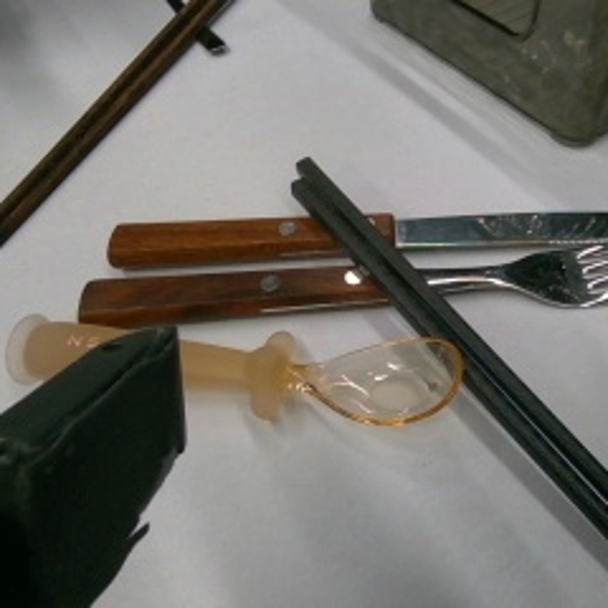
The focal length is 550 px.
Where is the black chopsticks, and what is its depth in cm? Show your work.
Position in the image: (482, 368)
Endpoints: (487, 409), (519, 380)
Size in the image = sqrt((519 - 487)^2 + (409 - 380)^2) = 43 px
True size: about 1.2 cm
Depth = focal length * true size / size in the image = 550 * 1.2 / 43 = 15.3 cm
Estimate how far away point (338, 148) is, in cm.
22.6
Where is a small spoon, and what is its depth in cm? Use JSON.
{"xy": [267, 368], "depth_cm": 15.2}
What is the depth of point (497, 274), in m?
0.179
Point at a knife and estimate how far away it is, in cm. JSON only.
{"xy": [252, 241], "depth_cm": 18.4}
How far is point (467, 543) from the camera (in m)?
0.135
